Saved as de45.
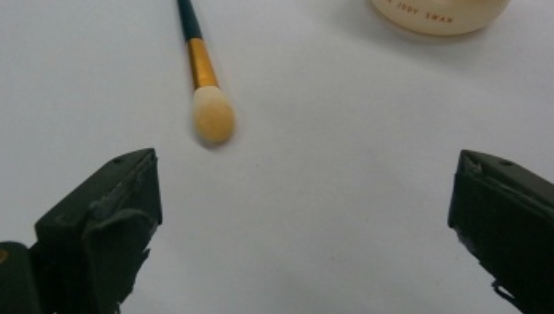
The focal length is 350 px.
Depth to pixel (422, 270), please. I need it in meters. 0.163
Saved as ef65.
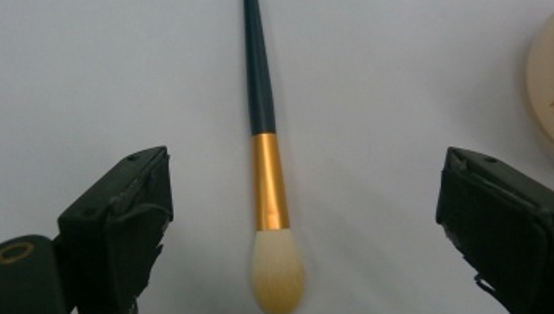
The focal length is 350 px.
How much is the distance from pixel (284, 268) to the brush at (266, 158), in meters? 0.051
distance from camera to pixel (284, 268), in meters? 0.152
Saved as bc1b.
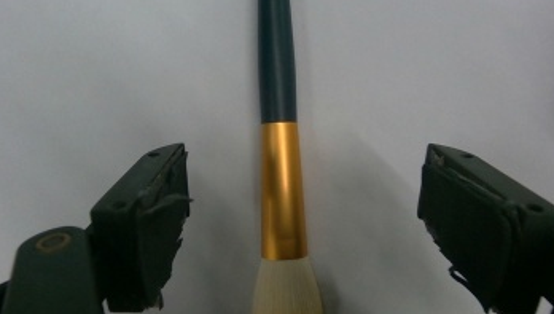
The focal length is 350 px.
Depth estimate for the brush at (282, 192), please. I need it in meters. 0.116
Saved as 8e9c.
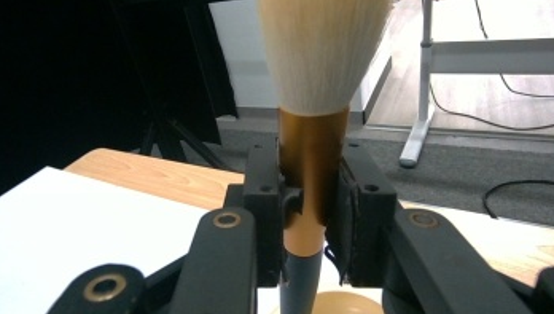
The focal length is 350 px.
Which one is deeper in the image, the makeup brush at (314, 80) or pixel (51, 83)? pixel (51, 83)
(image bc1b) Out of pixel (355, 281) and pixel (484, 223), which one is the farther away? pixel (355, 281)
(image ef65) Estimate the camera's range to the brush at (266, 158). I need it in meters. 0.166
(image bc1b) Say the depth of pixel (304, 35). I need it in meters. 0.125
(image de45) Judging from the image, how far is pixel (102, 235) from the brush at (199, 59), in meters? 0.174
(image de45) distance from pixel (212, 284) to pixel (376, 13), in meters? 0.225
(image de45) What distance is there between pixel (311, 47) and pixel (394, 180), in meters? 0.113
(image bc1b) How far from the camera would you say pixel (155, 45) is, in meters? 0.126
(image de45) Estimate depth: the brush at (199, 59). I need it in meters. 0.222
